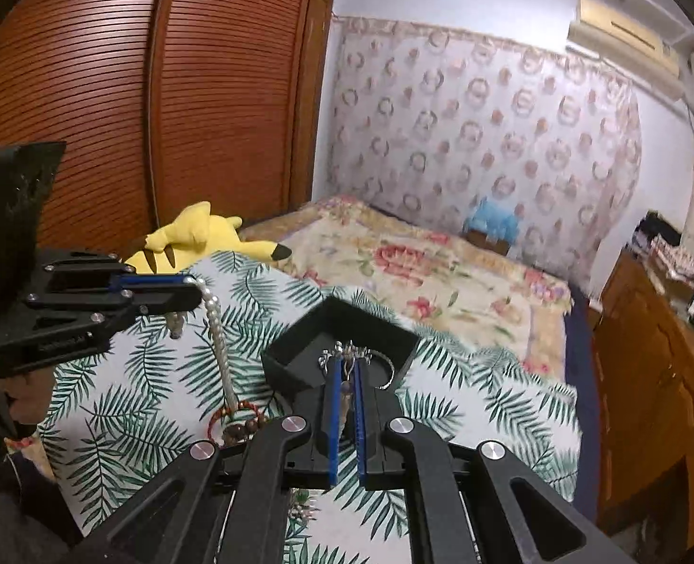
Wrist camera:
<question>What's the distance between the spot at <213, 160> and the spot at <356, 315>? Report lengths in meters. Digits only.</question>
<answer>0.973</answer>
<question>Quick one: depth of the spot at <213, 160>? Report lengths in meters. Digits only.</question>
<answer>0.988</answer>
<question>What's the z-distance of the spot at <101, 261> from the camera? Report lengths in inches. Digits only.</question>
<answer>5.9</answer>
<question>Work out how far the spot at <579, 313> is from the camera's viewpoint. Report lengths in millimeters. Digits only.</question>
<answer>996</answer>
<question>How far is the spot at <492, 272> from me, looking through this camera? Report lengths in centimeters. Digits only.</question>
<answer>119.6</answer>
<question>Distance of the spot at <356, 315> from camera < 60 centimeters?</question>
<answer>Yes</answer>
